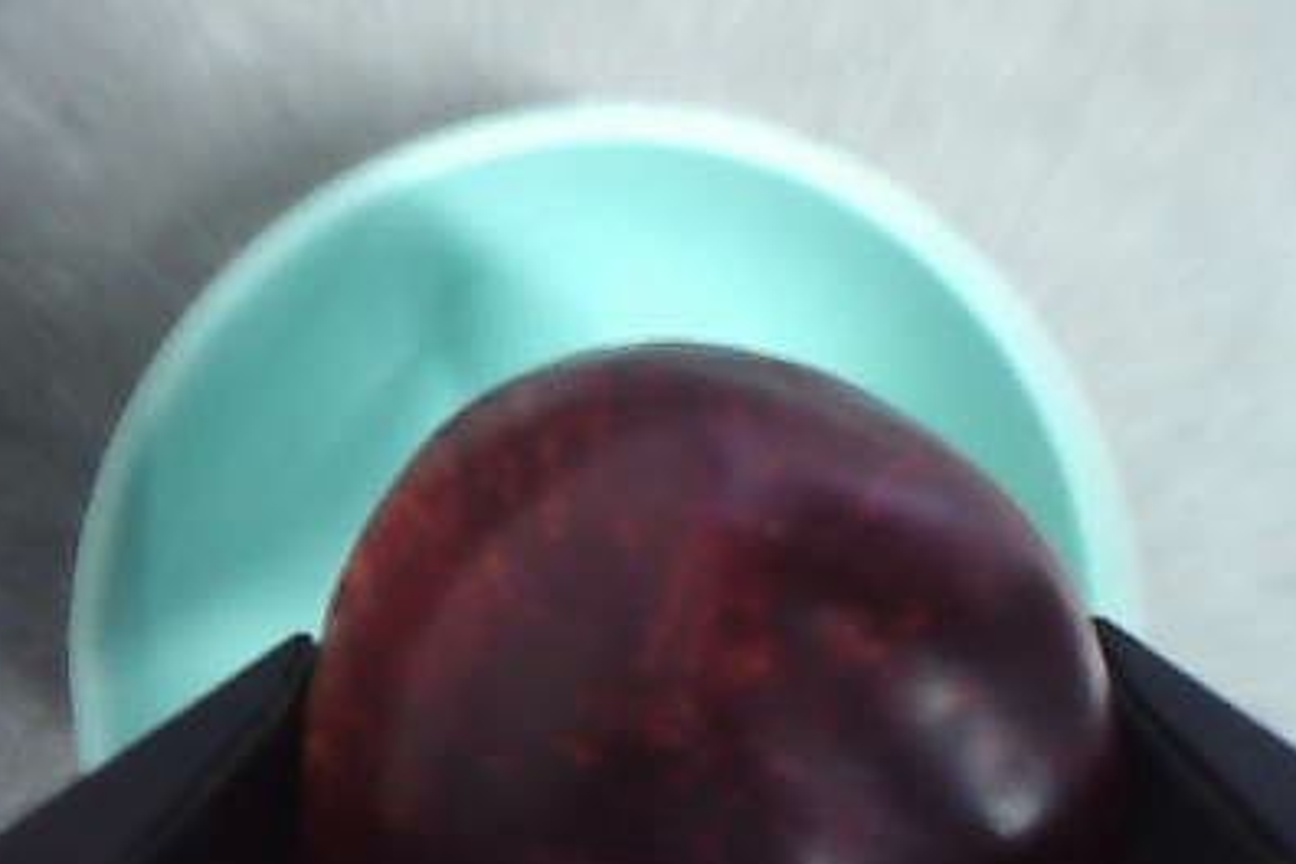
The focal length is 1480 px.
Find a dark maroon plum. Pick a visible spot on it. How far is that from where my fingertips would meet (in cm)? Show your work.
Where the fingertips would meet: at (717, 670), depth ≈ 12.3 cm
Dark maroon plum: at (715, 787), depth ≈ 9.3 cm
Forward = object depth - fingertip depth = 9.3 - 12.3 = -3.0 cm
Right of the fingertips ≈ 0.0 cm
Down from the fingertips ≈ 0.0 cm
Straight-line distance = √(forward² + right² + down²) = √((-3.0)² + 0.0² + 0.0²) = 3.0 cm
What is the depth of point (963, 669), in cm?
9.7
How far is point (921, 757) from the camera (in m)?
0.094
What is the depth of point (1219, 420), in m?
0.263
